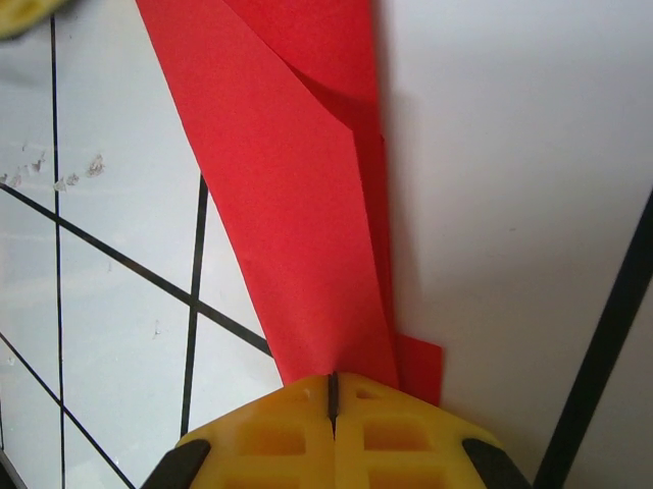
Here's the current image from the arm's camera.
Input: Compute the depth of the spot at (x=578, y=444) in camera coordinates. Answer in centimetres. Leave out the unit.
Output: 6.7
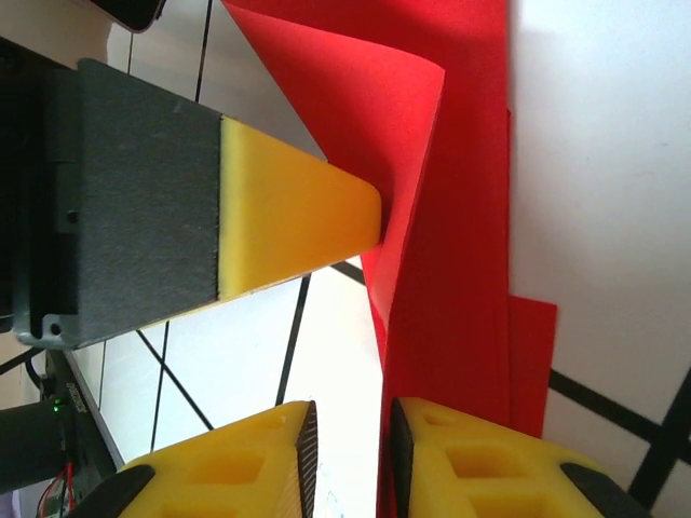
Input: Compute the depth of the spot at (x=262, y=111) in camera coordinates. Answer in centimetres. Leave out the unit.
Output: 15.7
